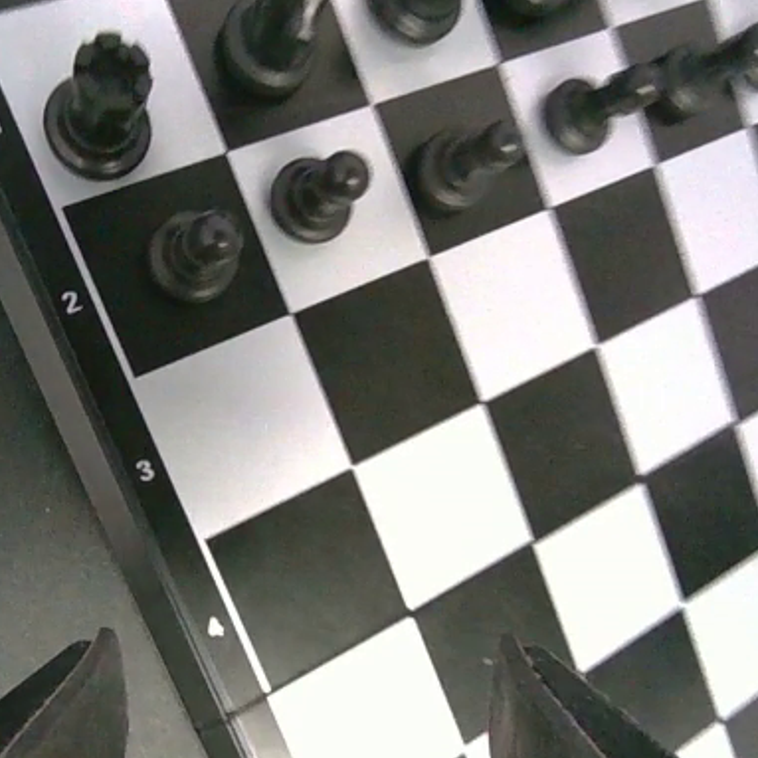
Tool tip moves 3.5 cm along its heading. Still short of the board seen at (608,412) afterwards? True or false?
True

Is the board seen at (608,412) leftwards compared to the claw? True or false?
False

